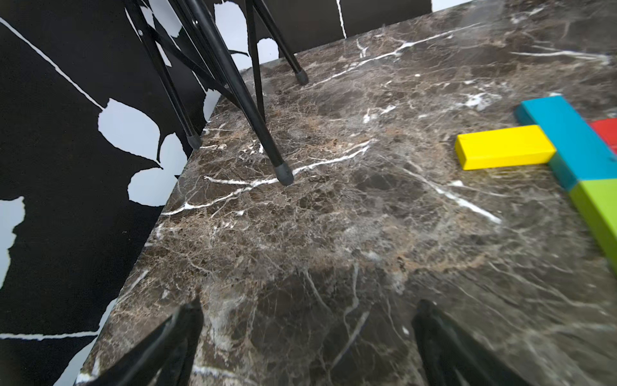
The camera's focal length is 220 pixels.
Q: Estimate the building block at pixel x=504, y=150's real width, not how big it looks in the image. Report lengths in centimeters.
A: Looks like 3 centimeters.
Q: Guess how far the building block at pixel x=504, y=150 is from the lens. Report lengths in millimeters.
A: About 183 millimeters.
